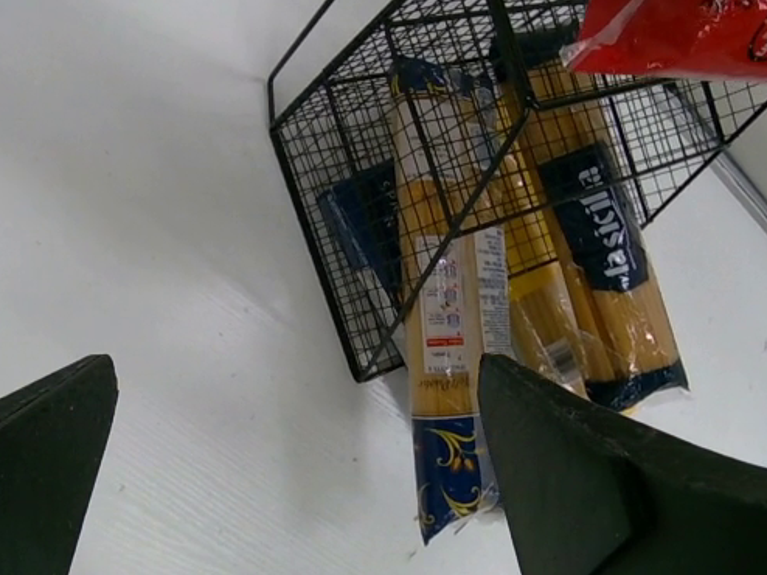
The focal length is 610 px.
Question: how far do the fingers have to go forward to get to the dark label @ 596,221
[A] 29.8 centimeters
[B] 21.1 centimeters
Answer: B

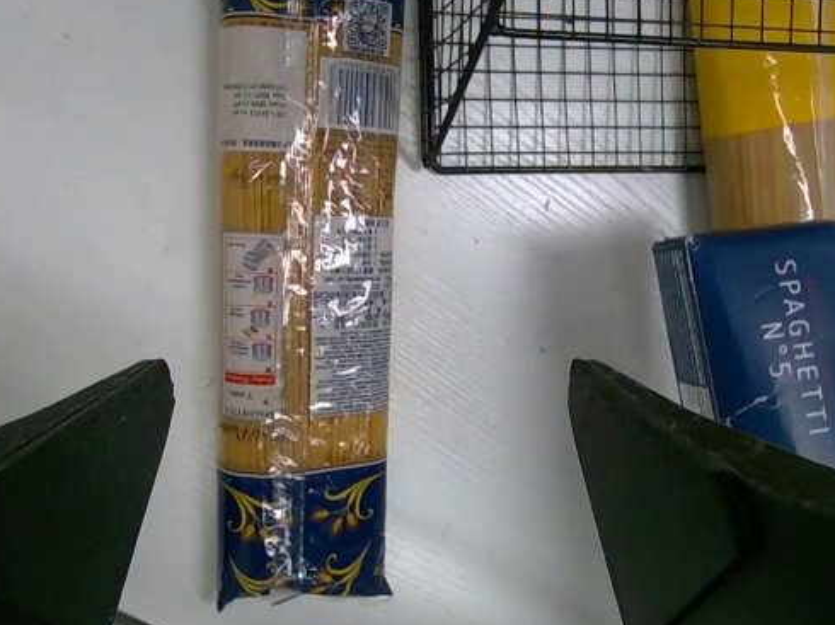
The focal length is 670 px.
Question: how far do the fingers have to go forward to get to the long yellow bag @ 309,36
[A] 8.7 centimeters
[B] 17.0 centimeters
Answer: B

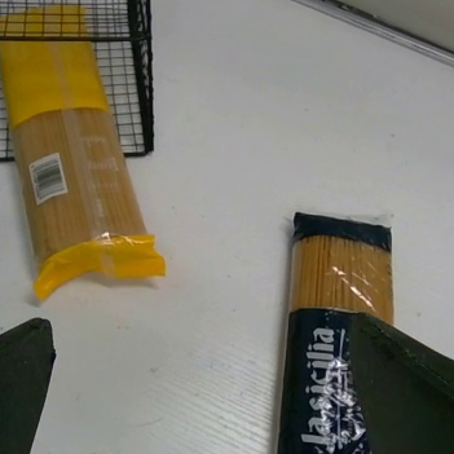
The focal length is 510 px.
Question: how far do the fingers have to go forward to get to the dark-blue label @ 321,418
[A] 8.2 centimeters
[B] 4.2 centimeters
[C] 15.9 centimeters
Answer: B

